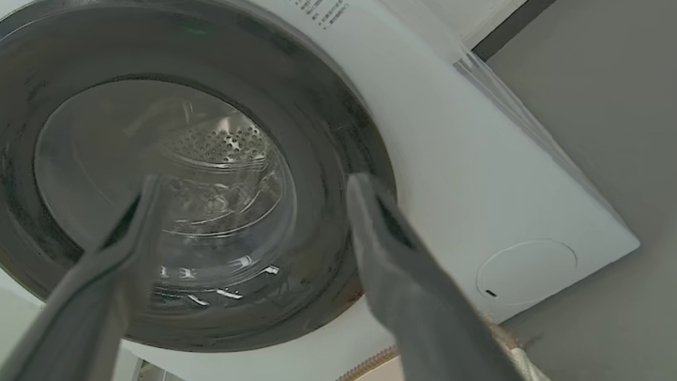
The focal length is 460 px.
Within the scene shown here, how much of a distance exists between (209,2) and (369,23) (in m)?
0.14

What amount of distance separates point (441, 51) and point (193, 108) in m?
0.26

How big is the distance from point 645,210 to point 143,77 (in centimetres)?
61.3

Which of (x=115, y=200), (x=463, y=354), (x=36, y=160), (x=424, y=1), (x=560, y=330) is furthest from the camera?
(x=424, y=1)

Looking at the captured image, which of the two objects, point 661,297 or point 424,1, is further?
point 424,1

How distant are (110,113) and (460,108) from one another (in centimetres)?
35.9

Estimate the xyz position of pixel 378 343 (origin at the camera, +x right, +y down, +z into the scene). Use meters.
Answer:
(0.050, 0.211, 0.673)

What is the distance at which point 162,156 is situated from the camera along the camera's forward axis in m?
0.53

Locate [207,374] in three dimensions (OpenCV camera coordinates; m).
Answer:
(-0.206, 0.290, 0.717)

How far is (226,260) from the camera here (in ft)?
1.96

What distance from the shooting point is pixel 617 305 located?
0.61 meters

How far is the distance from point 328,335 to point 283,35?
443 mm

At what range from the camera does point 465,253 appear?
0.57m

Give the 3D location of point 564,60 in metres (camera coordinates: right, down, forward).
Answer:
(0.390, -0.230, 0.883)

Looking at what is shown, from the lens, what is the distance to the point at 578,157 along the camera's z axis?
0.76 metres

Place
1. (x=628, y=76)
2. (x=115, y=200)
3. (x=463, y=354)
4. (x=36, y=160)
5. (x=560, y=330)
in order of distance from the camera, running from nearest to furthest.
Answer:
(x=463, y=354) < (x=36, y=160) < (x=115, y=200) < (x=560, y=330) < (x=628, y=76)

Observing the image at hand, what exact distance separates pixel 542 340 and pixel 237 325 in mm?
385

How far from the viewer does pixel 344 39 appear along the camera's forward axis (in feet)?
1.32

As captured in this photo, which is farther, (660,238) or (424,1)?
(424,1)

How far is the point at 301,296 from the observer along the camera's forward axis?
560 millimetres

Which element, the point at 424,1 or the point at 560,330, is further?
the point at 424,1

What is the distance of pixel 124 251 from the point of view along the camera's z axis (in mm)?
86

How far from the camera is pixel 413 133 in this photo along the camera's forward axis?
0.47 meters
